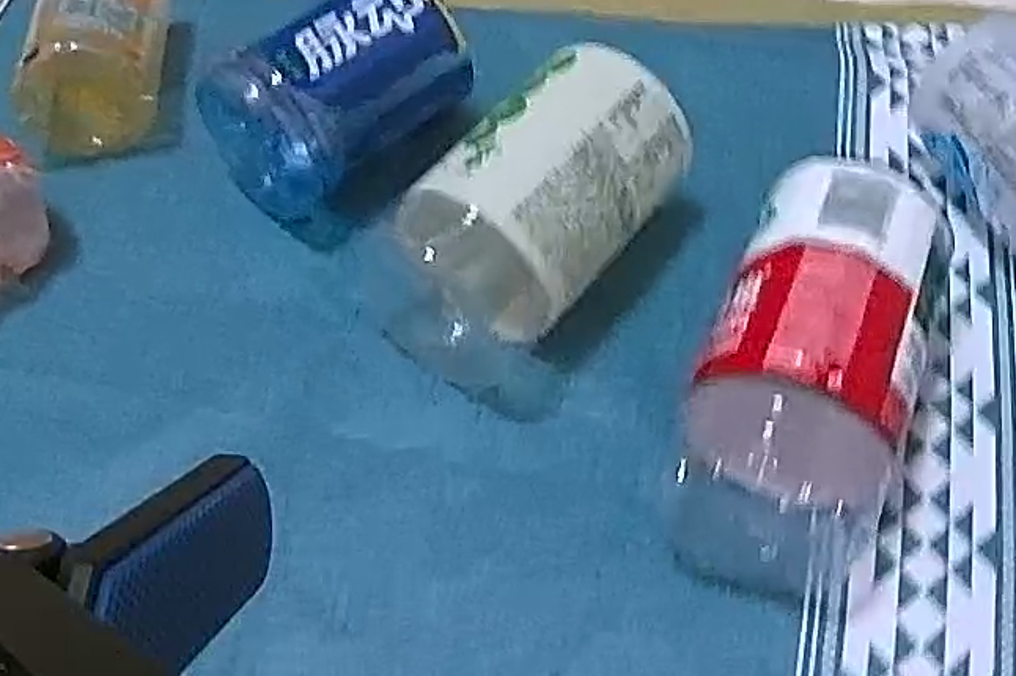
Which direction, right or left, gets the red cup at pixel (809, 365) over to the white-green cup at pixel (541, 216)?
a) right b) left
b
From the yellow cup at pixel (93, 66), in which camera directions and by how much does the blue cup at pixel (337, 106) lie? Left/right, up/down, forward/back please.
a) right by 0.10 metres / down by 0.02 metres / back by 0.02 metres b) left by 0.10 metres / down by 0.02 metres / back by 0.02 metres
a
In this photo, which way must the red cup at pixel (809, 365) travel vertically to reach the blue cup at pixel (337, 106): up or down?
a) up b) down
a
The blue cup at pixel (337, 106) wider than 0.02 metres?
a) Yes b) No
a
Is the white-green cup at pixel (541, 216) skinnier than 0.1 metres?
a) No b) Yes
b
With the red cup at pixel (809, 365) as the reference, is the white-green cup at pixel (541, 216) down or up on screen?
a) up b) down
a
